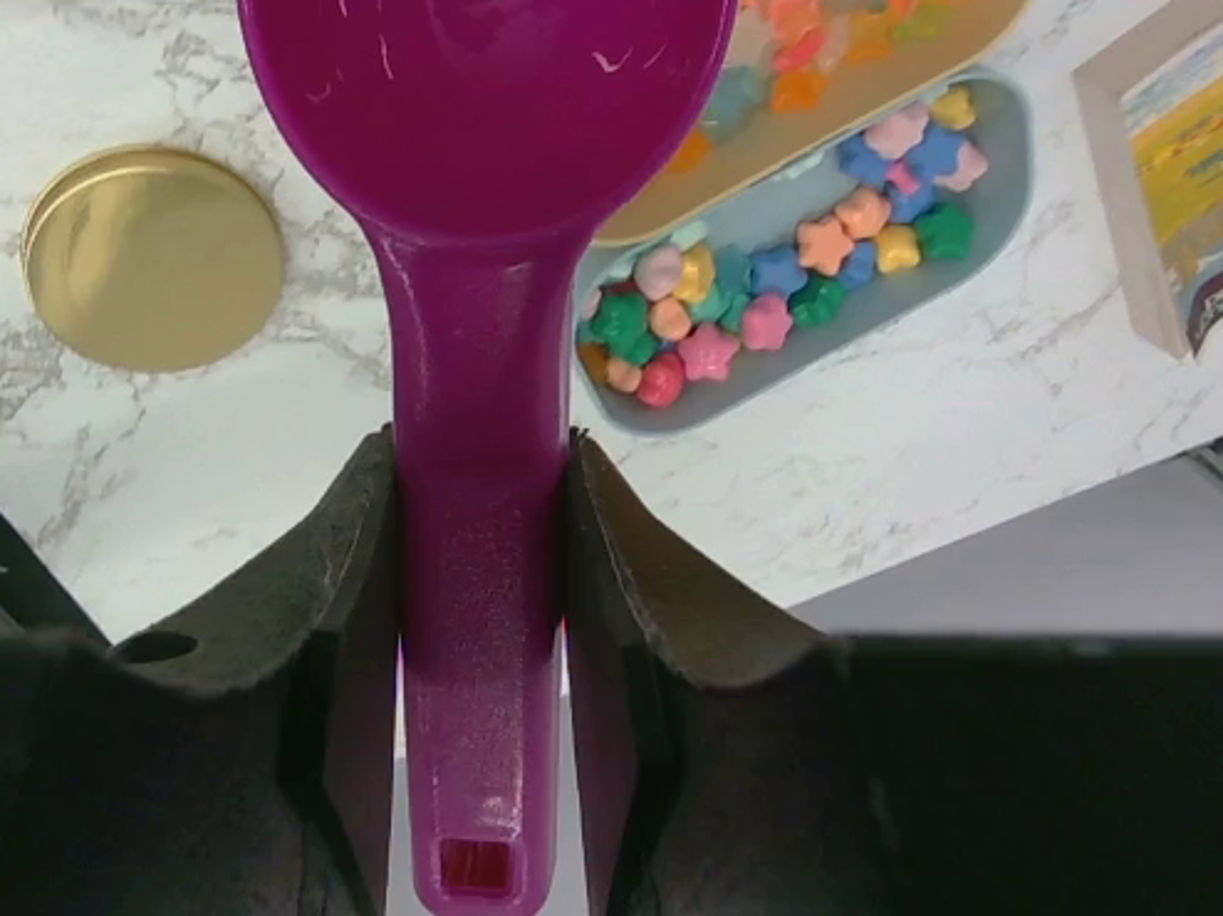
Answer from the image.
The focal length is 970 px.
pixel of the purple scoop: (481, 25)
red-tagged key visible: no
